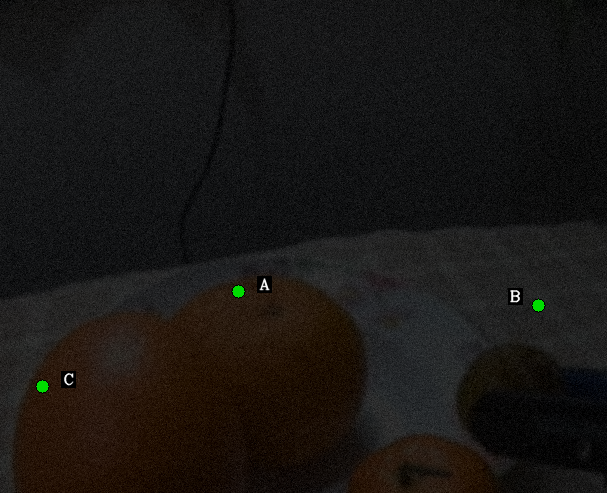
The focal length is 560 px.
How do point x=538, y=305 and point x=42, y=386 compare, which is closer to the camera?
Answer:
point x=42, y=386
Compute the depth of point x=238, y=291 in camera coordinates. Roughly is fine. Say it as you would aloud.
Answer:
eight inches
